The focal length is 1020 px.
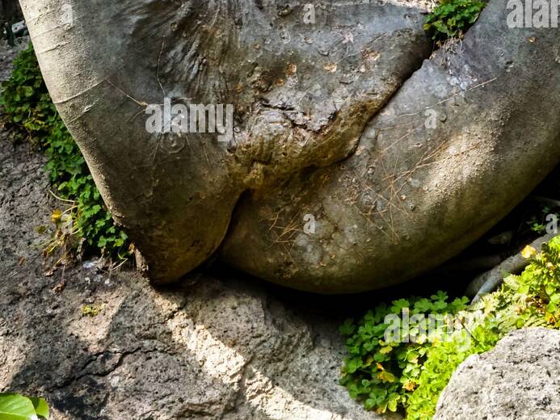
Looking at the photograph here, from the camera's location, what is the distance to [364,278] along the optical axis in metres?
5.29

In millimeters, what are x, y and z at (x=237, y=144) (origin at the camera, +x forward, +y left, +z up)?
(4960, 205, 322)

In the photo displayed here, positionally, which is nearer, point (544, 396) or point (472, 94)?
point (544, 396)

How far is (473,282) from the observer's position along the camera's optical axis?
5.42 meters

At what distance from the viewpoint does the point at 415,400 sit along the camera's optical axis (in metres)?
4.79

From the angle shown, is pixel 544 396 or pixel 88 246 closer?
pixel 544 396

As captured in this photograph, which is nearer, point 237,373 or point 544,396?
point 544,396

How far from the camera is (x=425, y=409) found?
185 inches

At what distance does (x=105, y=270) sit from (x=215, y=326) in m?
0.70

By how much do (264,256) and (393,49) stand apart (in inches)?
49.2

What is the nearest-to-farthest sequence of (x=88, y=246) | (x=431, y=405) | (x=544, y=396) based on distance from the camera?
(x=544, y=396)
(x=431, y=405)
(x=88, y=246)

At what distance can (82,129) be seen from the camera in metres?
4.70

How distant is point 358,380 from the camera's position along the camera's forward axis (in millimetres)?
5343

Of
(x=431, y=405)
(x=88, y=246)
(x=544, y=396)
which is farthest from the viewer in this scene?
(x=88, y=246)

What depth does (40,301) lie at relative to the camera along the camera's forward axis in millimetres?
5462

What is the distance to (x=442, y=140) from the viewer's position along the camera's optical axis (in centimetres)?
511

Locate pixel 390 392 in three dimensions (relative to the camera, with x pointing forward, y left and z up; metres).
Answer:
(5.16, -0.54, -0.90)

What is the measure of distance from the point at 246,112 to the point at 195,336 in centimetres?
121

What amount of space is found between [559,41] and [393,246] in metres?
1.29

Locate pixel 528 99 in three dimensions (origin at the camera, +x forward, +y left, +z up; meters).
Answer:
(5.09, -1.21, 0.54)

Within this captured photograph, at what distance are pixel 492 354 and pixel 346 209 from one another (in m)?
1.20

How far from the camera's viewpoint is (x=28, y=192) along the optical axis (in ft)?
19.8

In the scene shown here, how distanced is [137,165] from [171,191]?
0.72ft
